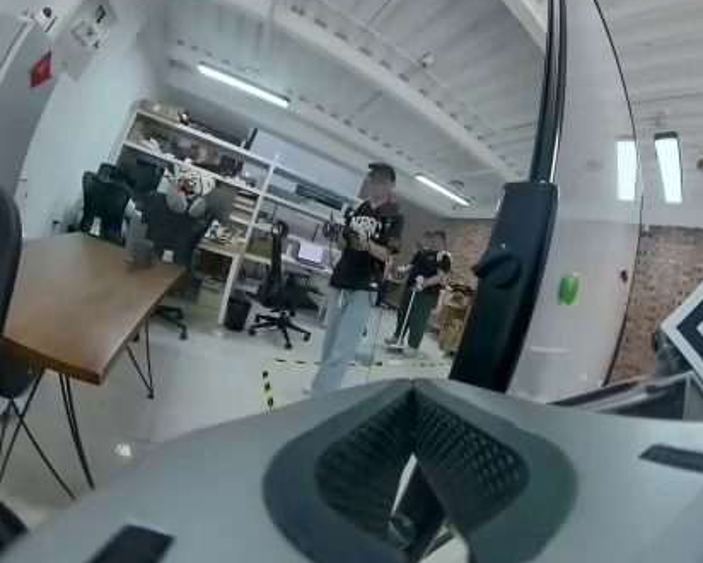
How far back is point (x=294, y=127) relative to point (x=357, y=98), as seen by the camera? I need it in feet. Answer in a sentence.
I'd say 3.1 feet.
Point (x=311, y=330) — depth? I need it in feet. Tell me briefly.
Looks like 11.4 feet.
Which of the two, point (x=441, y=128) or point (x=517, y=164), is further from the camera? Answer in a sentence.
Point (x=517, y=164) is the more distant one.
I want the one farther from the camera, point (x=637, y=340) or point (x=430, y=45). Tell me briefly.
Point (x=637, y=340), I'd say.
